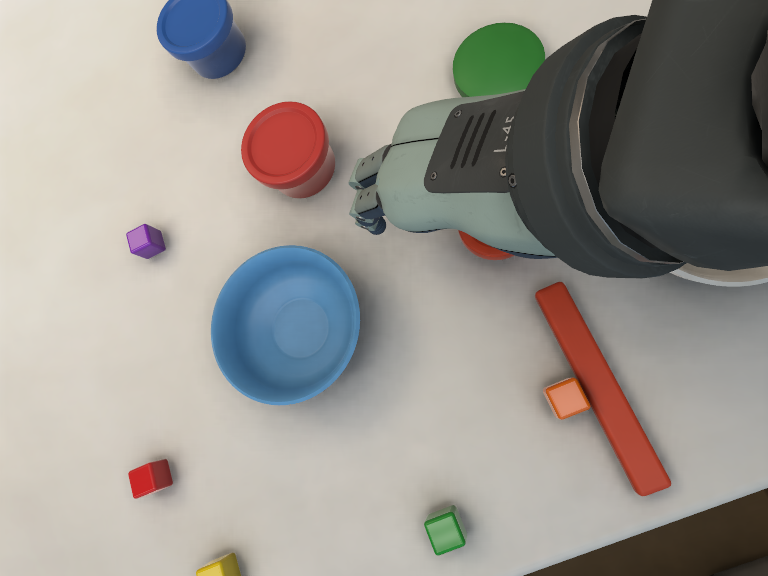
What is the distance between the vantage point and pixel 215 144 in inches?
13.94

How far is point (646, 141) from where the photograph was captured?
3.45 inches

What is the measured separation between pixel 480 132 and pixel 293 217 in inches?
7.90

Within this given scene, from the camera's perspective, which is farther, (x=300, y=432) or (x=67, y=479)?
(x=67, y=479)

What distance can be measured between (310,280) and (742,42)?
24.8cm

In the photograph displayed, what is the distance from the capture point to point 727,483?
0.24 meters

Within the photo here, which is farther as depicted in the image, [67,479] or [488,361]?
[67,479]

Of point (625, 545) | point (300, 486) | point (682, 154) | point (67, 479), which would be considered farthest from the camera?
point (625, 545)

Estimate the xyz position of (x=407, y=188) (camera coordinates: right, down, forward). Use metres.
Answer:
(0.009, -0.037, 0.172)

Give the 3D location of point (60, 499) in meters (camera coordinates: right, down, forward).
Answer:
(-0.227, 0.148, 0.322)

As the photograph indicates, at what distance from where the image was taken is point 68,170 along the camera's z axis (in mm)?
382

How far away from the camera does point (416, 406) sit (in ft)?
0.92

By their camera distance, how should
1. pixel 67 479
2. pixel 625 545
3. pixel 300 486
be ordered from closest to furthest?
pixel 300 486, pixel 67 479, pixel 625 545

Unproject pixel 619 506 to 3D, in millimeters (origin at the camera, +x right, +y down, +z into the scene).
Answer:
(126, 117, 246)

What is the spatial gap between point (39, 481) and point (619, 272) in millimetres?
399

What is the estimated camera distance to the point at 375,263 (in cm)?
30.5

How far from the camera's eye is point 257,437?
0.30 m

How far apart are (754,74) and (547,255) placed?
0.07 m

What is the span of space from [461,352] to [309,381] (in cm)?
9.5

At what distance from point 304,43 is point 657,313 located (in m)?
0.31

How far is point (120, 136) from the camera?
1.238 feet

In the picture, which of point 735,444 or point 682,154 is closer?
point 682,154

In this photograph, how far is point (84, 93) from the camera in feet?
1.30
